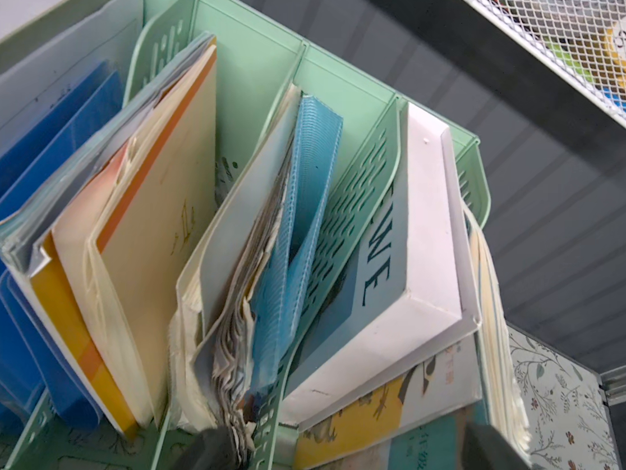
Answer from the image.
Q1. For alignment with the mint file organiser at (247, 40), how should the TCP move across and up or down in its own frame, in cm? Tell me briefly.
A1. You'd move 7.0 centimeters left and 8.0 centimeters up.

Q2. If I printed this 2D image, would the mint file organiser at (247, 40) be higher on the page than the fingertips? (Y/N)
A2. Y.

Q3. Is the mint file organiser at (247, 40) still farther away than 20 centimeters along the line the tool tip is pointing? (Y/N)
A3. Y.

